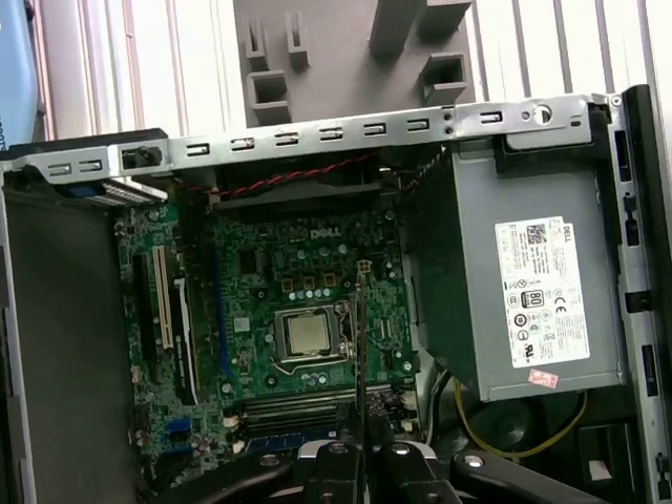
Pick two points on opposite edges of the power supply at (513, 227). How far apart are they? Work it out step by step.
Actual size: about 13.5 cm
Opposite edges: (502, 138), (534, 394)
Size in the image = sqrt((534 - 502)^2 + (394 - 138)^2) = 258 px
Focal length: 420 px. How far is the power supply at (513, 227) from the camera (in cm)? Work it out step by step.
Depth = focal length * actual size / size in the image = 420 * 13.5 / 258 = 22.0 cm
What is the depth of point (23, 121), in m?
0.34
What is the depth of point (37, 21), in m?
0.37
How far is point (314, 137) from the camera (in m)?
0.20
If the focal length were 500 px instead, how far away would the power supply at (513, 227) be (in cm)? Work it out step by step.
Depth = focal length * actual size / size in the image = 500 * 13.5 / 258 = 26.2 cm
